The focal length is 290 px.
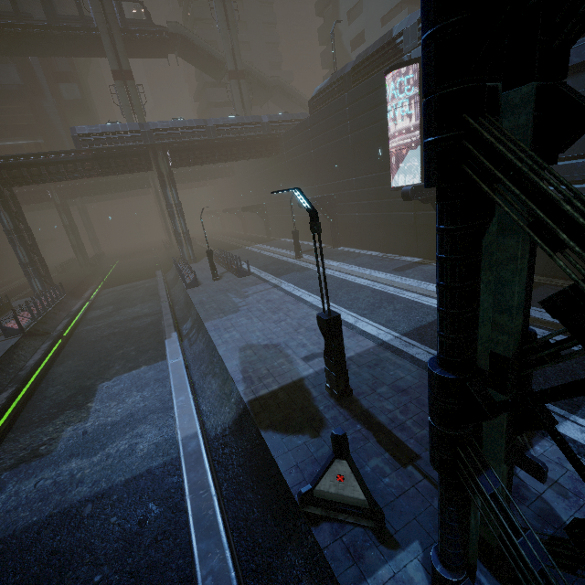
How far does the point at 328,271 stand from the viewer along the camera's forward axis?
67.4 ft

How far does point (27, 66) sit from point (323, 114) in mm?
45763

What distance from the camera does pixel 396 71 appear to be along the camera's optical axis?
17.5m

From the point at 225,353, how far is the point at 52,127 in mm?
52768

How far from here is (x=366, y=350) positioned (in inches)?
403

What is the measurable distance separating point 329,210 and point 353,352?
19.0 m

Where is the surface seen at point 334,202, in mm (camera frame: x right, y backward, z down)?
(3779, -26578, -8181)

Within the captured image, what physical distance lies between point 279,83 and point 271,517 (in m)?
52.4

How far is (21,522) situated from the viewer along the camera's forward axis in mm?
7359

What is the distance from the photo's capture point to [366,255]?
2330cm

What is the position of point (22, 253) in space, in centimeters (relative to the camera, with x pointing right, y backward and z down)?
(-2427, -2628, -349)

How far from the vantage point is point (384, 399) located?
7.81 metres

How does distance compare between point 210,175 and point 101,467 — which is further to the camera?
point 210,175

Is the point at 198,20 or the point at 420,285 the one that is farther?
the point at 198,20

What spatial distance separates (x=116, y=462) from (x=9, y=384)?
8.59m

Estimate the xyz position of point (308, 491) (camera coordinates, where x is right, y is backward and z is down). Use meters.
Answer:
(0.30, -5.39, 3.67)

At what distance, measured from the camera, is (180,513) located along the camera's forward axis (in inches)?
272

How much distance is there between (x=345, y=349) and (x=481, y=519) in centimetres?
656

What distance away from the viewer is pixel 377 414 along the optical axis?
7.36m

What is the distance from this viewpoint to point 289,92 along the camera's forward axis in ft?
146

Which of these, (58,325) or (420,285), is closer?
(420,285)

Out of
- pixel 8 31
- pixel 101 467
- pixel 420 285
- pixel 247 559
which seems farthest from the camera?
pixel 8 31

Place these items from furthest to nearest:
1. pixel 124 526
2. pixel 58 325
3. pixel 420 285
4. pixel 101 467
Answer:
pixel 58 325, pixel 420 285, pixel 101 467, pixel 124 526
